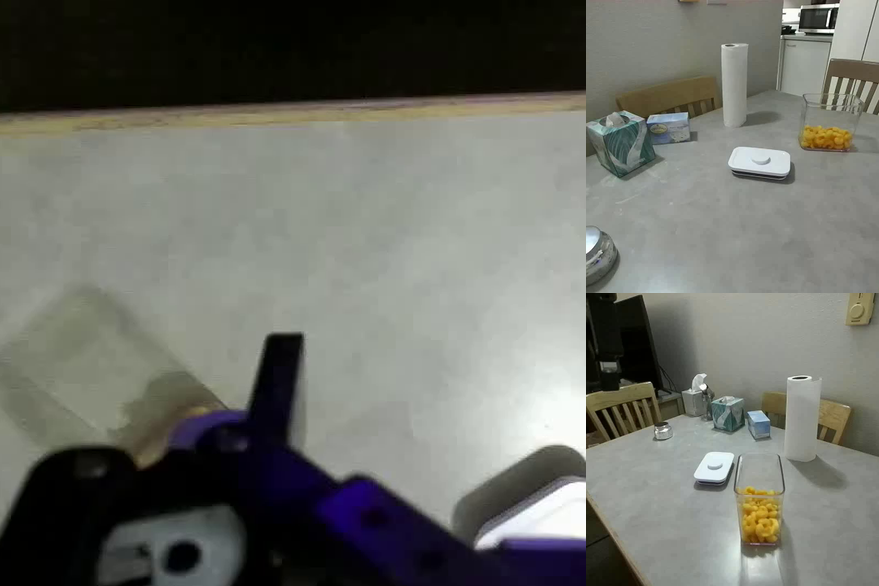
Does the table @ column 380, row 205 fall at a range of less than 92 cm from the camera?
Yes

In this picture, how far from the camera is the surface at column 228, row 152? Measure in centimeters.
Roughly 52.2 cm from the viewpoint.

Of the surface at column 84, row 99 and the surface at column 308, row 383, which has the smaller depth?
Going with the surface at column 308, row 383.

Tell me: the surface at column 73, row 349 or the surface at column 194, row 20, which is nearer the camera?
The surface at column 73, row 349 is closer to the camera.

